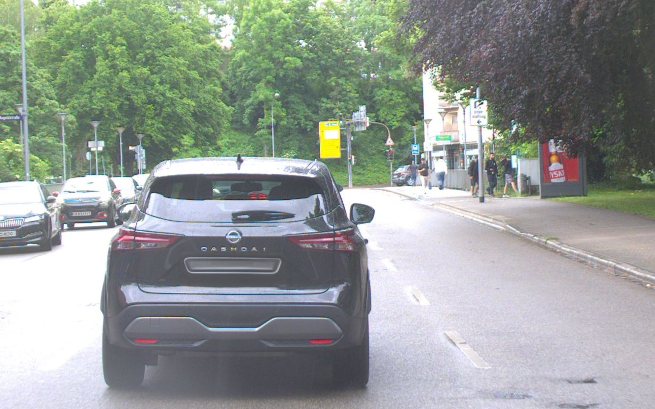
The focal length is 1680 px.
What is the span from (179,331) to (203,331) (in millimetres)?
152

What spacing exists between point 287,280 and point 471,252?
763 inches

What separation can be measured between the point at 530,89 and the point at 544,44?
19.6 feet

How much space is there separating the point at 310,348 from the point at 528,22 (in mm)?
24751

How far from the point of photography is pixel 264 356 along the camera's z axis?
417 inches

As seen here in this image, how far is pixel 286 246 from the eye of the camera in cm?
1060

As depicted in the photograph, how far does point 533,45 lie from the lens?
117 ft

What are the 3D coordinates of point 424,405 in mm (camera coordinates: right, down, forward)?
(628, 1294, 10883)

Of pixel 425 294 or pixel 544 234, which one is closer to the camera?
pixel 425 294

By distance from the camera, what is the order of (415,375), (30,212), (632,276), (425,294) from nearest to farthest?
(415,375), (425,294), (632,276), (30,212)

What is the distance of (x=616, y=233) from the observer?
33.3 meters

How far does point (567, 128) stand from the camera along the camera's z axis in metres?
48.6

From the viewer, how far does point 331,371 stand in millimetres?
10977

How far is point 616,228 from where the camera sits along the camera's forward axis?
3527cm

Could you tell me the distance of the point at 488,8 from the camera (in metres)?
39.8

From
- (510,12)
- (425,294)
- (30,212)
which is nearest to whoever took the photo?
(425,294)

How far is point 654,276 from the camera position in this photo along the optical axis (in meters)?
23.2

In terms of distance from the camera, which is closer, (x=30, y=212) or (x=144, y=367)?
(x=144, y=367)

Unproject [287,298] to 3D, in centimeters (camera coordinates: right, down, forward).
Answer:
(-26, 59, 1060)

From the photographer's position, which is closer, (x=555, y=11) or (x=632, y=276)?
(x=632, y=276)

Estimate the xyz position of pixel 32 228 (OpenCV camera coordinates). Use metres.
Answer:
(-6.01, 0.50, 34.23)

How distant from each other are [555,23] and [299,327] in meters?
25.6

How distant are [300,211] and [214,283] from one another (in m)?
0.71
